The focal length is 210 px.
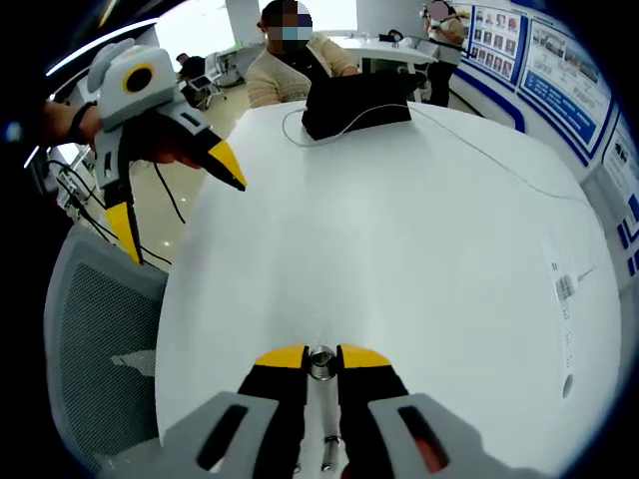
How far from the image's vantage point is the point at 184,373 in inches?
6.49

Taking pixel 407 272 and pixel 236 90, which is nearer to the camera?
pixel 407 272

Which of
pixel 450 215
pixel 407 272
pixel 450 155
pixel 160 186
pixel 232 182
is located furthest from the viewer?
pixel 160 186

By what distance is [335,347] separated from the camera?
178 millimetres

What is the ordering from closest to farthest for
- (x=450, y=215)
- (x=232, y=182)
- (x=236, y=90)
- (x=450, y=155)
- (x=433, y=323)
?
(x=232, y=182), (x=433, y=323), (x=450, y=215), (x=450, y=155), (x=236, y=90)

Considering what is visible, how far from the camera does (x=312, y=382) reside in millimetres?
163

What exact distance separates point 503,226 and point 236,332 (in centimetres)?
37.9

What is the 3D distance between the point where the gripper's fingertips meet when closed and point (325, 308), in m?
0.073

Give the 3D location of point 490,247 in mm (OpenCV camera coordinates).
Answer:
(220, 1, 213)

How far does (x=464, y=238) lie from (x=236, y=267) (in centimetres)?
28.2

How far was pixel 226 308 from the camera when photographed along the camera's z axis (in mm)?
203

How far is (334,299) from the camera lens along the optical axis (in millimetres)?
202

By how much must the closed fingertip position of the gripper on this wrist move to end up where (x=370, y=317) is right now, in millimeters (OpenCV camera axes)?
(41, 6, 65)

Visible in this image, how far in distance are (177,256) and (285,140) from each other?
271 mm

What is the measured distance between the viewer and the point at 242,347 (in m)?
0.182

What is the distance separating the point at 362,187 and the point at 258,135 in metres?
0.255

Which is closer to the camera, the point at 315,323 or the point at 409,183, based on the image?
the point at 315,323

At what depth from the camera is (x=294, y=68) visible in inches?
22.03

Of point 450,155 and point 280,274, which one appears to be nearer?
point 280,274

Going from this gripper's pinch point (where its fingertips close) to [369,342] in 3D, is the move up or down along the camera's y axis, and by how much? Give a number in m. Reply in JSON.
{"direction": "down", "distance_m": 0.027}

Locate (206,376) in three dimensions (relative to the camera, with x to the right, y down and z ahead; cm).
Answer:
(-12.4, 13.7, 16.5)

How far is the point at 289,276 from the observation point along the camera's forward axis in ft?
0.714

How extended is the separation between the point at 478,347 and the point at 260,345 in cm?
22.9

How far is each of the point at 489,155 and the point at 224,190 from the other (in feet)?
1.703

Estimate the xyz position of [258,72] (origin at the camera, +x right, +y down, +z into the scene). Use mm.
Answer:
(-239, -639, 540)

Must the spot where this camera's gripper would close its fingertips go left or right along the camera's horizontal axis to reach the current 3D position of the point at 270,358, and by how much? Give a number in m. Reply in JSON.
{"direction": "left", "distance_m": 0.028}

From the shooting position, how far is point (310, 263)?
0.733ft
